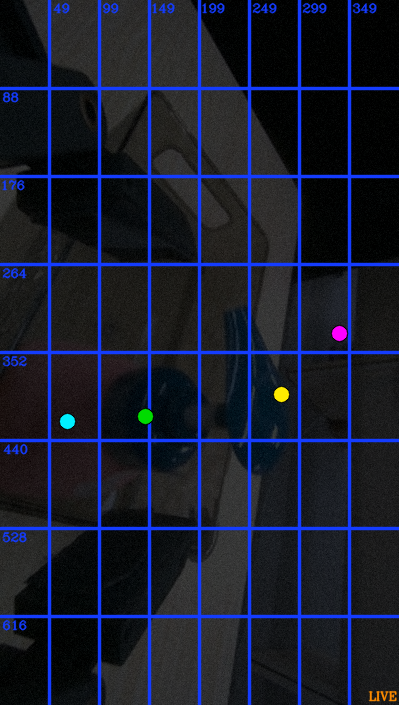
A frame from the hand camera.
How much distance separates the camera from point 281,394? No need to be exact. It's roughly 11 cm from the lens.
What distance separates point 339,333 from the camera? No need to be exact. Roughly 239 cm from the viewpoint.
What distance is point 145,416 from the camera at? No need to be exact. The camera is 12 cm from point 145,416.
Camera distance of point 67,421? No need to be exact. I'd estimate 13 cm.
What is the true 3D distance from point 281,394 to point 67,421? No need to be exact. Looks like 8 cm.
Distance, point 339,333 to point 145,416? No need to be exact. Around 246 cm, point to point.
